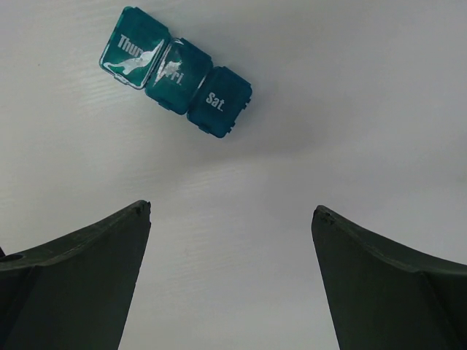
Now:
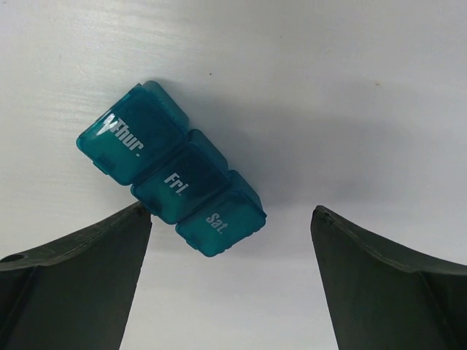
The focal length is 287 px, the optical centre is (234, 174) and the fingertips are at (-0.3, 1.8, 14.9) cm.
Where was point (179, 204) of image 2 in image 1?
[183, 93]
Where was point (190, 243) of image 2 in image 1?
[202, 129]
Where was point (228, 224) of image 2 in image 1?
[224, 100]
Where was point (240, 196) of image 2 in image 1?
[225, 71]
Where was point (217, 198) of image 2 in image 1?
[208, 80]
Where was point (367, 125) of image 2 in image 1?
out of view
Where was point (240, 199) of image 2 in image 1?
[226, 74]
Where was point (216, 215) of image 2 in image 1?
[212, 94]
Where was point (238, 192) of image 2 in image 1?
[222, 69]
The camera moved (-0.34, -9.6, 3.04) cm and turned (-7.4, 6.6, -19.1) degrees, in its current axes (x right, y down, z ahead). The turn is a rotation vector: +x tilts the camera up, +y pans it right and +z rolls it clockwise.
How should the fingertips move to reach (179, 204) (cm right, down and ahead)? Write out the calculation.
Match in image 1: (183, 93)
Lens distortion: small
Without the rotation = (183, 93) rotated by (7.4, -6.6, 19.1) degrees = (183, 30)
Disparity in y = 30 - 204 = -174 px
Pixels from centre = 30 - 174 = -144 px
Depth = (focal length × move down - pixels from centre × move ahead) / disparity = (287 × (-9.6) - (-144) × 3.04) / (-174) = (-2755.2 - (-437.76)) / (-174) = -2317.44 / (-174) = 13.3 cm
Right of the camera = (x - centre x) × depth / focal length = (179 - 234) × 13.3 / 287 = -2.5 cm
Down from the camera = (y - centre y) × depth / focal length = (204 - 174) × 13.3 / 287 = 1.4 cm
From the fingertips = (right, down, depth) - fingertips = (-2.5, 1.4, 13.3) - (-0.3, 1.8, 14.9) = (-2.2, -0.4, -1.6) cm
Is that point where the fingertips would close? maybe
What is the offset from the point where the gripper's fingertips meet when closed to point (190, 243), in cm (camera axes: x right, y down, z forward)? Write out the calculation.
Match in image 1: (202, 129)
Lens distortion: small
Without the rotation = (202, 129) rotated by (7.4, -6.6, 19.1) degrees = (191, 75)
Disparity in y = 75 - 243 = -168 px
Pixels from centre = 75 - 174 = -99 px
Depth = (focal length × move down - pixels from centre × move ahead) / disparity = (287 × (-9.6) - (-99) × 3.04) / (-168) = (-2755.2 - (-300.96)) / (-168) = -2454.24 / (-168) = 14.6 cm
Right of the camera = (x - centre x) × depth / focal length = (190 - 234) × 14.6 / 287 = -2.2 cm
Down from the camera = (y - centre y) × depth / focal length = (243 - 174) × 14.6 / 287 = 3.5 cm
From the fingertips = (right, down, depth) - fingertips = (-2.2, 3.5, 14.6) - (-0.3, 1.8, 14.9) = (-1.9, 1.7, -0.3) cm
Is that point where the fingertips would close? yes
